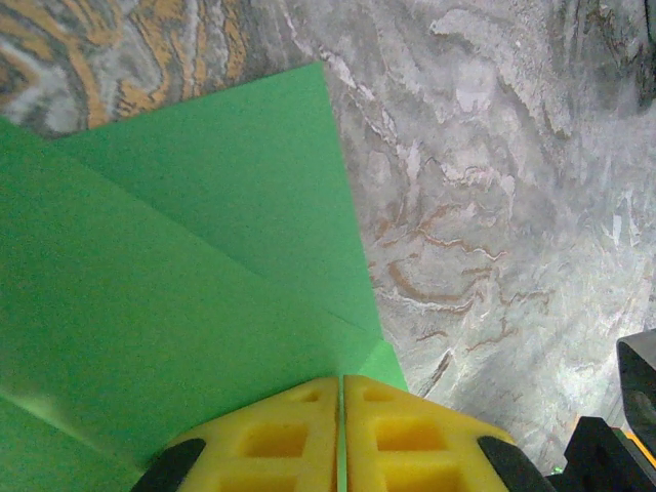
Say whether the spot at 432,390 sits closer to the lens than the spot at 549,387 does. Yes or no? Yes
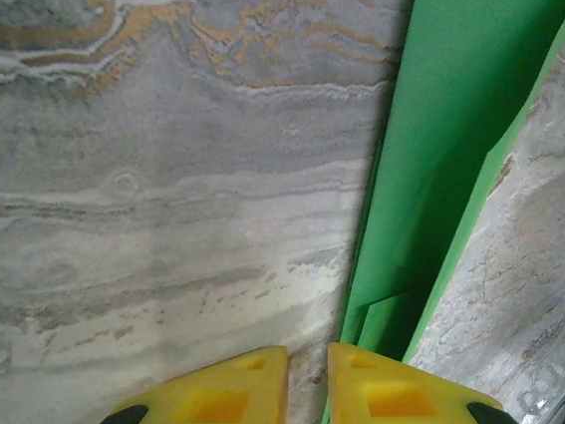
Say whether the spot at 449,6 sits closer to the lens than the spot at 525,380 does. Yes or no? Yes
